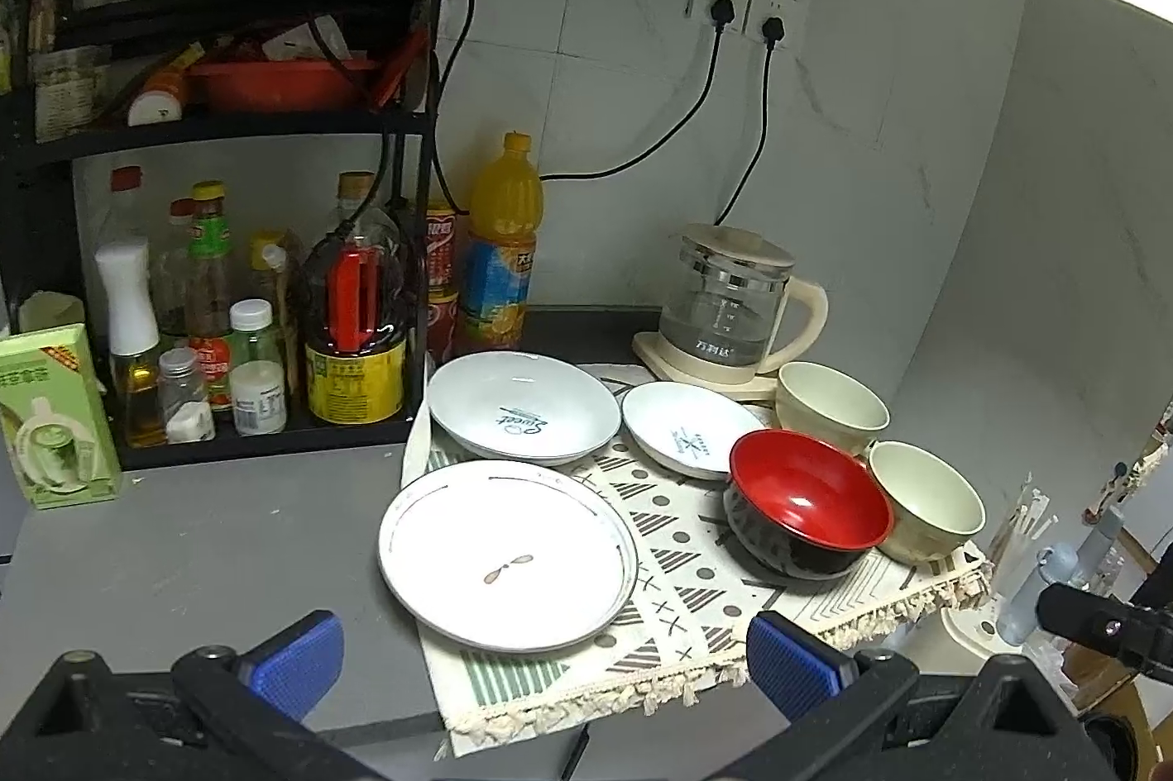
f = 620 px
How much distance separates the camera from the red bowl located at column 795, row 478? In millimetres, please.
582 millimetres

From the camera's point of view, is the cream plate located at column 505, row 557 or the white gold-rimmed plate located at column 505, row 404 farther away?
the white gold-rimmed plate

how wide the cream plate located at column 505, row 557 is? In millimetres, please.
196 millimetres

